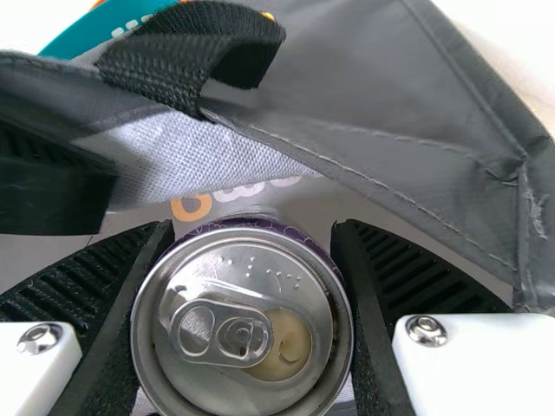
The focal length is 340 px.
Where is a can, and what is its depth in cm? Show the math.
Pixel: (241, 320)
Opposite edges: (132, 314), (350, 314)
Span in pixels = 350 - 132 = 218 px
True span ≈ 5.3 cm
Distance = focal length × true span / span in pixels = 340 × 5.3 / 218 = 8.3 cm
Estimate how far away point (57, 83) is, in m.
0.101
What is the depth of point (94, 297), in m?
0.080
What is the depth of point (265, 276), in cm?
8.6
